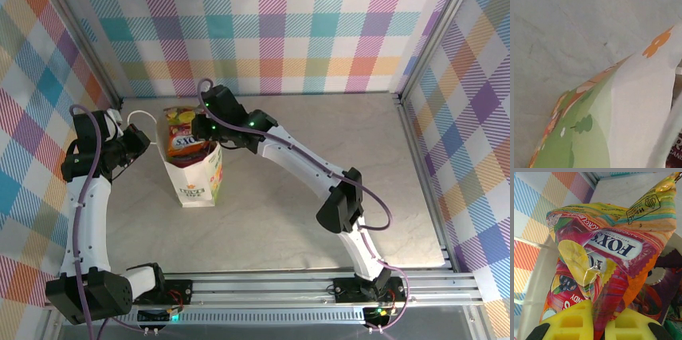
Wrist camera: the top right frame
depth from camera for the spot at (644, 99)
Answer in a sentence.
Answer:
I'd estimate 14.0 cm.
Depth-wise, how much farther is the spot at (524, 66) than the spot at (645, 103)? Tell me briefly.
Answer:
23.0 cm, approximately.
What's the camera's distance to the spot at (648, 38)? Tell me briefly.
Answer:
Estimated at 48.1 cm.
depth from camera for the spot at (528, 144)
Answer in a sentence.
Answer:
Its depth is about 34.8 cm.
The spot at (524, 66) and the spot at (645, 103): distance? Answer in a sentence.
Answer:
It's about 25.9 cm.
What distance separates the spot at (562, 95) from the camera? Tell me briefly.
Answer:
37.0 cm or so.
